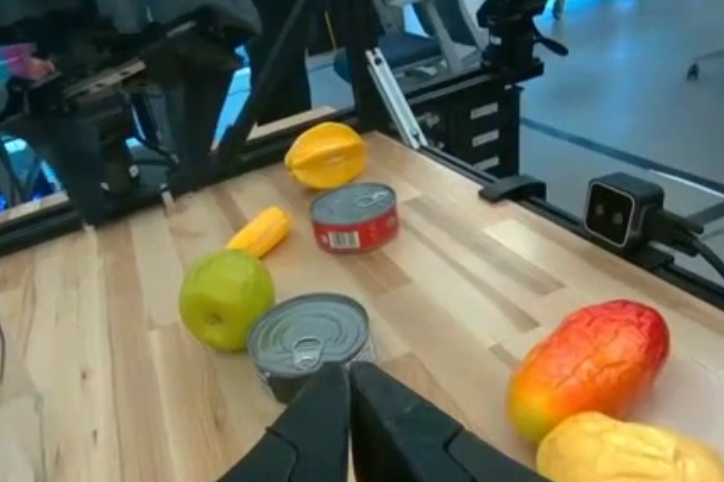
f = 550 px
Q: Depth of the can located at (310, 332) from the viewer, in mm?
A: roughly 381 mm
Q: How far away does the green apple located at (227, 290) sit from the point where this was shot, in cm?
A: roughly 39.2 cm
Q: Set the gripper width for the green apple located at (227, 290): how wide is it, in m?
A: roughly 0.060 m
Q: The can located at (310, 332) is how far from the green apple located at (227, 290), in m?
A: roughly 0.067 m
